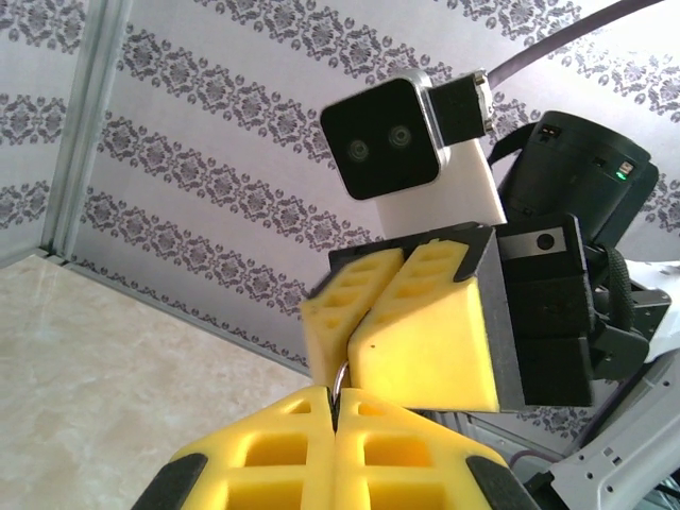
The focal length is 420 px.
Between point x=134, y=70 and point x=626, y=431, the one that lies farther from the camera is point x=134, y=70.
Point x=250, y=325 appears at a camera distance of 76 cm.
The picture puts point x=588, y=463 at a depth of 42 cm.
